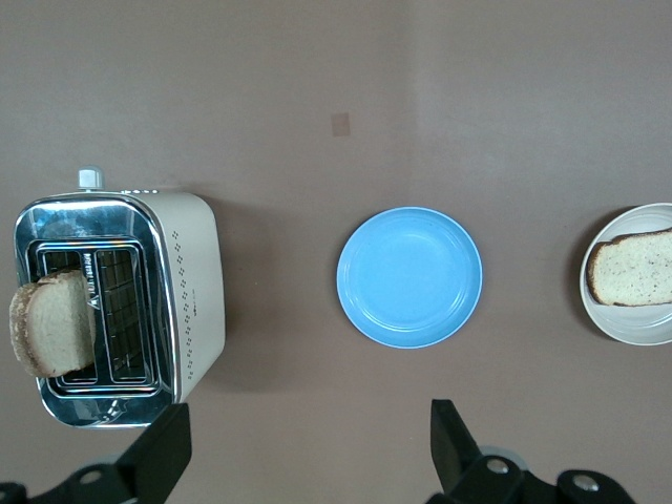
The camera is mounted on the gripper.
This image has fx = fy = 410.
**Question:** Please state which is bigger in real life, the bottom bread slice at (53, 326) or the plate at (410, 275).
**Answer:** the plate

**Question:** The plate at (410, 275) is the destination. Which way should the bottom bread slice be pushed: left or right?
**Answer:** right

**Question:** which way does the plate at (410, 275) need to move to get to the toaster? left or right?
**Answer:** left

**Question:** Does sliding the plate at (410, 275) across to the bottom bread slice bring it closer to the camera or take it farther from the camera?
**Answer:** closer

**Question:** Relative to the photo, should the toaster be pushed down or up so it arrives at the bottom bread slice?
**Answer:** down

